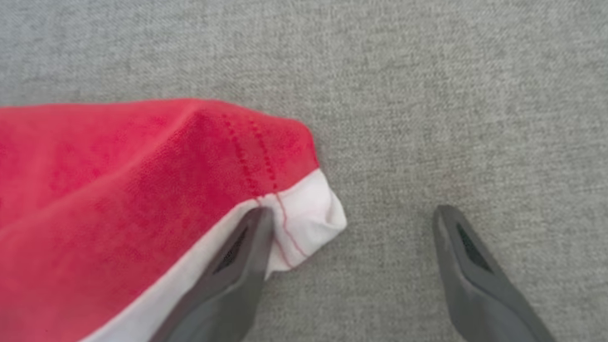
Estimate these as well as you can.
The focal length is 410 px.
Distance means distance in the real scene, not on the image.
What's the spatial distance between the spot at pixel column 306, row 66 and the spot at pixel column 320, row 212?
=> 1.6 in
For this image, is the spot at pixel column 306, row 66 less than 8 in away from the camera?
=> yes
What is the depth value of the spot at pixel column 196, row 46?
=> 4.8 in
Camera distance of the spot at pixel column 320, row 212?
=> 3.8 in
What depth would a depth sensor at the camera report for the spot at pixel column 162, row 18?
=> 5.0 in
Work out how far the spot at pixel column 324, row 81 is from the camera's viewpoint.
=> 4.3 in
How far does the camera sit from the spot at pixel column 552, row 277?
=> 3.3 in
